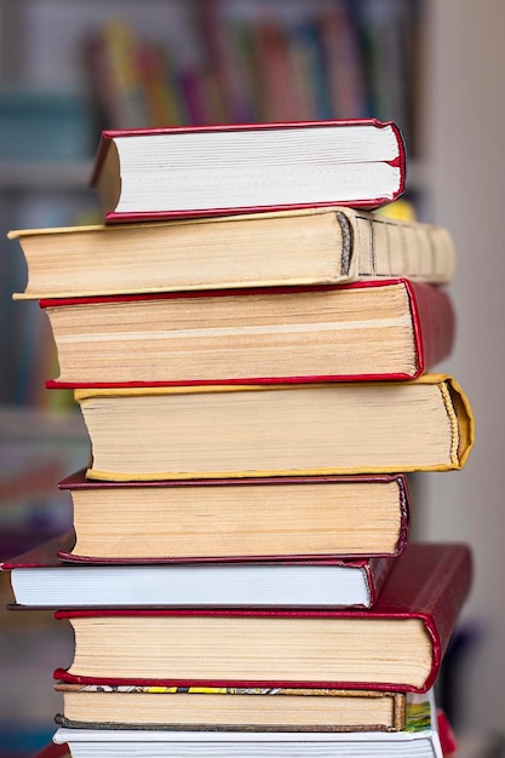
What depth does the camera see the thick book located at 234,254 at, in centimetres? 67.4
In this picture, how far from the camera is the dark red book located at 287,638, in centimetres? 67.8
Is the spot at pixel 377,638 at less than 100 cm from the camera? Yep.
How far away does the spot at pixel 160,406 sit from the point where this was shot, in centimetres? 68.8
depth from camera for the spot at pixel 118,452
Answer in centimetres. 69.3
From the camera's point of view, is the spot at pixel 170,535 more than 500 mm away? Yep.
